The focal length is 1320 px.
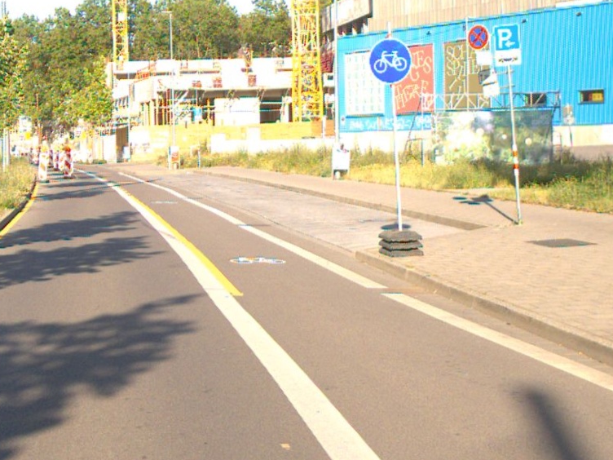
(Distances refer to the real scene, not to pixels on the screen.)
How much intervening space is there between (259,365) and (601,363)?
2479mm

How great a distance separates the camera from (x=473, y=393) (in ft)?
27.9

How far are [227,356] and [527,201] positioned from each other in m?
19.0

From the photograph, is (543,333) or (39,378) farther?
(543,333)

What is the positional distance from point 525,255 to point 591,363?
22.6 ft

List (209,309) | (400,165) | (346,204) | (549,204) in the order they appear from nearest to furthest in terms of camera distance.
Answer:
(209,309) → (549,204) → (346,204) → (400,165)

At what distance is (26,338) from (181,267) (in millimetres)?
6666

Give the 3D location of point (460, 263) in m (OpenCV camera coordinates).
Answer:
(1.85, 0.37, 16.29)

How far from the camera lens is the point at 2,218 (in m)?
25.0

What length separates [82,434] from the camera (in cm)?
714

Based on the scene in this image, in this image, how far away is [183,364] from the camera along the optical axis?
9.32m

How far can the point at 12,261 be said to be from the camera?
17248 mm

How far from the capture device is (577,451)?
700 cm

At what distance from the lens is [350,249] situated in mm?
20079

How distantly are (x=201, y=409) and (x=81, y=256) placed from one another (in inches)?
423

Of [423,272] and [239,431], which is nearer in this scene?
[239,431]

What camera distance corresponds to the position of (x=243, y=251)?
19.4 metres

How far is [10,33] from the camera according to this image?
41.7 m

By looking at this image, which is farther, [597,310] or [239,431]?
[597,310]

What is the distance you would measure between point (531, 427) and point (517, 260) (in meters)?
8.68

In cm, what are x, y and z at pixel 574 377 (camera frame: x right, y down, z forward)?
(175, 92, 908)

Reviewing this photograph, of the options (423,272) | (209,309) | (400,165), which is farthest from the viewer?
(400,165)

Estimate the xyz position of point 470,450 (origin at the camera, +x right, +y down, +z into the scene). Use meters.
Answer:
(0.82, 1.06, 6.91)
